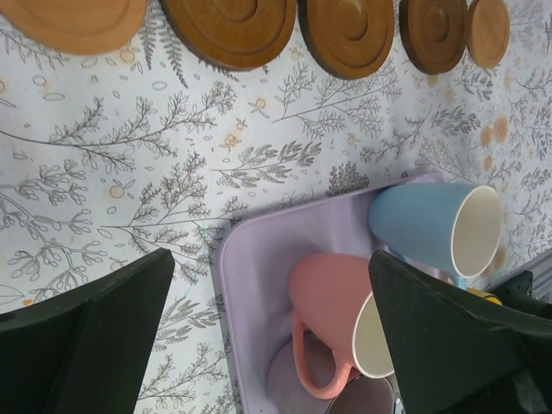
Prompt: Can the hand, opened 100 mm, get around the light blue cup at (442,224)? Return JSON.
Response: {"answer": true}

Prompt: Let me know the depth of the coaster at (348,34). [millimeters] Return JSON.
Response: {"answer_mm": 313}

Prompt: Between the lavender tray at (263,247) and the light blue cup at (442,224), how far is it in millimeters? Return JSON.
Response: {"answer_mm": 152}

Prompt: Give the depth of the lavender tray at (263,247) relative to the camera. [millimeters] Return JSON.
Response: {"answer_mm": 301}

